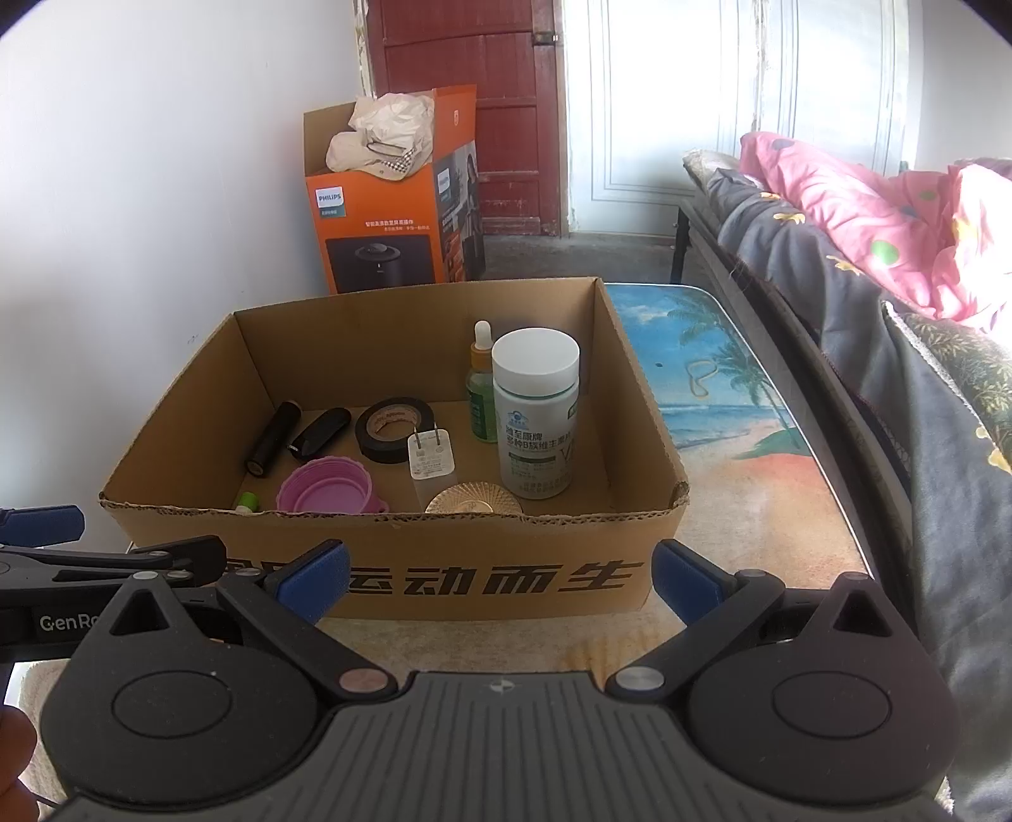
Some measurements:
The estimated length of the white pill bottle is 115 millimetres.
The camera's distance to the orange carton comes out to 1260 millimetres.
Checking the bed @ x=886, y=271 against the bench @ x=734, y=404, the one with less depth is the bench.
Measured across, the white pill bottle comes to 50 millimetres.
The estimated depth of the white pill bottle from the camera is 269 millimetres.
